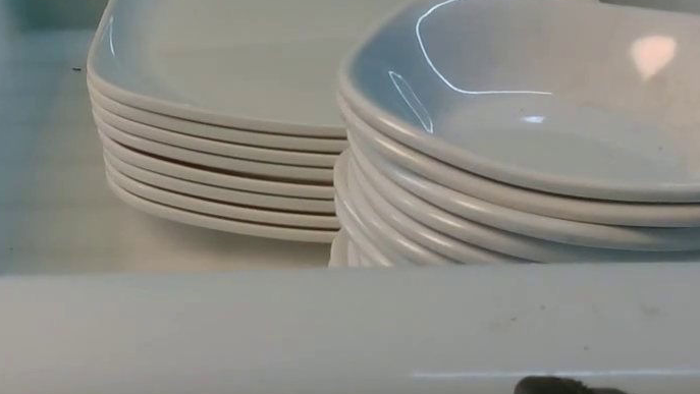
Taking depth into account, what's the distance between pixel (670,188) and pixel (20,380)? It's about 14.6 cm.
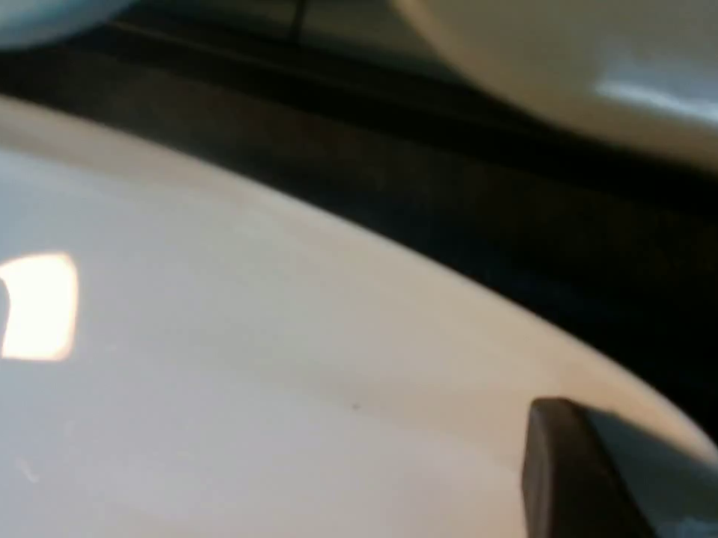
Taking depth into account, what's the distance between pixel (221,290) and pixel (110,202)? It's about 3.1 cm.
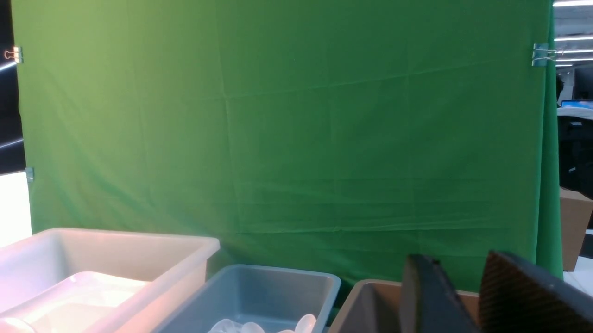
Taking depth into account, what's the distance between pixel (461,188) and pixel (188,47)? It's about 53.8 cm.
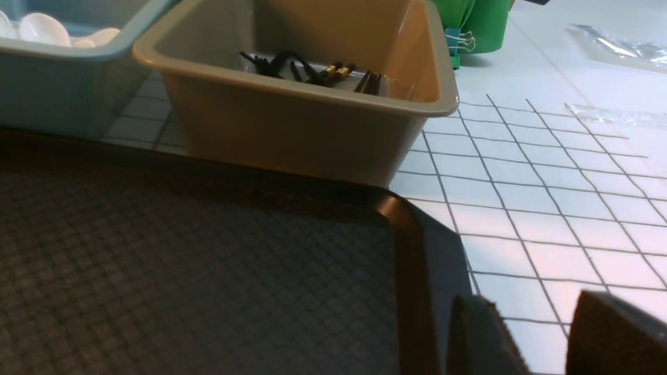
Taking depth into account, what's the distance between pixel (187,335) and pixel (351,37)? It's about 42.2 cm.
